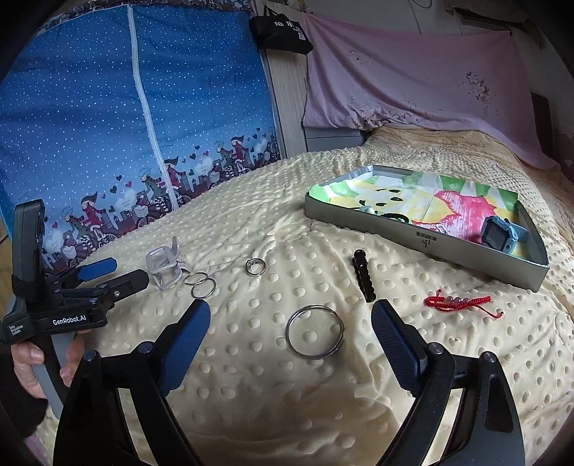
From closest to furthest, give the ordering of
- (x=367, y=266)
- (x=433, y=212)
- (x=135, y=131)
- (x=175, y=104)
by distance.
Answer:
1. (x=367, y=266)
2. (x=433, y=212)
3. (x=135, y=131)
4. (x=175, y=104)

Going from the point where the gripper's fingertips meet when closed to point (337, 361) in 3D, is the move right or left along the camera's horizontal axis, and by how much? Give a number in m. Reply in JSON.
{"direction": "right", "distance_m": 0.032}

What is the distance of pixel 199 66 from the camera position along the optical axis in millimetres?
729

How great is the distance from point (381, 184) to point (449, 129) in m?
0.948

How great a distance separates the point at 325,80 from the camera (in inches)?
49.27

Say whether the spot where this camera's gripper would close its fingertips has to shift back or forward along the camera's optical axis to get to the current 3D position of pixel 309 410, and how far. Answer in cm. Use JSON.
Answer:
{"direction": "back", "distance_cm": 2.4}

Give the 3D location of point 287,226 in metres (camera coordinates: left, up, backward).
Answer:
(0.001, 0.021, -0.312)

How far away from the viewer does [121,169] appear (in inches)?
25.23

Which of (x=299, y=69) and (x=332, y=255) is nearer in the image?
(x=332, y=255)

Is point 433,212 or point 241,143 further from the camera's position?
point 241,143

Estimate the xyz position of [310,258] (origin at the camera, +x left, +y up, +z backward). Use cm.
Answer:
(-2.3, -1.7, -22.4)

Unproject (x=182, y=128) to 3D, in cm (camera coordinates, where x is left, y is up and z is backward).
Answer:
(46.2, 49.4, -78.7)

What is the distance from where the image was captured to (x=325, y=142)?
4.570 ft

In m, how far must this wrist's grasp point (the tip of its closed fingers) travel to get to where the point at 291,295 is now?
0.062

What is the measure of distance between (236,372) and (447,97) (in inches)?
66.83

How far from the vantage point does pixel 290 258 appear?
0.739 feet

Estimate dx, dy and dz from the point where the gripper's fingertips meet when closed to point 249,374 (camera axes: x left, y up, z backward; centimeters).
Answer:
(2.9, -6.0, -1.0)

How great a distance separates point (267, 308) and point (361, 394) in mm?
108

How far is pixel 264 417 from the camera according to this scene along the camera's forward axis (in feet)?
0.343

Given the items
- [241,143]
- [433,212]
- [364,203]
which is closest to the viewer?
[433,212]

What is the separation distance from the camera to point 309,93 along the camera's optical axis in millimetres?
1339

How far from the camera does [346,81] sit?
121.3 cm

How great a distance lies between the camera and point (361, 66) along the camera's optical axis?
1.154 metres

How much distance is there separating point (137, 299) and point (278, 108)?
1404 mm

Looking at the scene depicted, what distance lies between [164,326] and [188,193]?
32.19 inches

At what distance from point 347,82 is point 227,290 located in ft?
5.290
